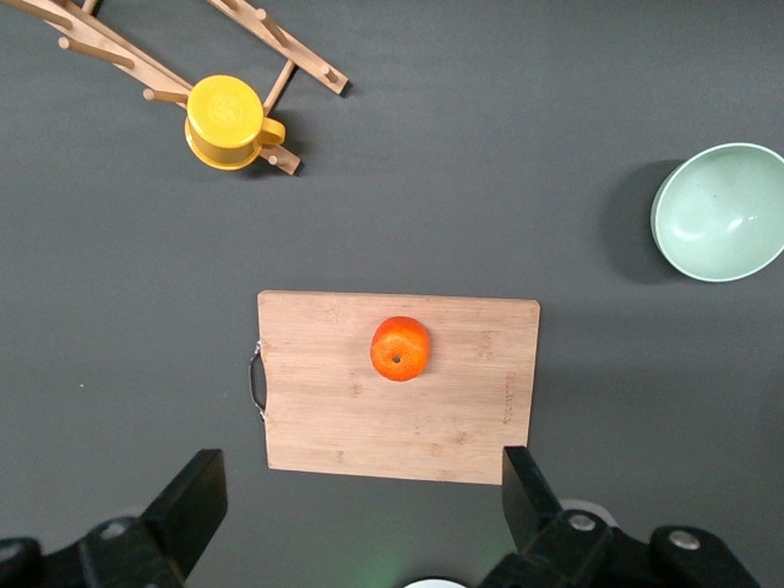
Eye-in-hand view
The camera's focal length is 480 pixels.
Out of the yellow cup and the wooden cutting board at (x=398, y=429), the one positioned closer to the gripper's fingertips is the yellow cup.
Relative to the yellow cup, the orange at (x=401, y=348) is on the right in the image.
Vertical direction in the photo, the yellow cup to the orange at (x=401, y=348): down.
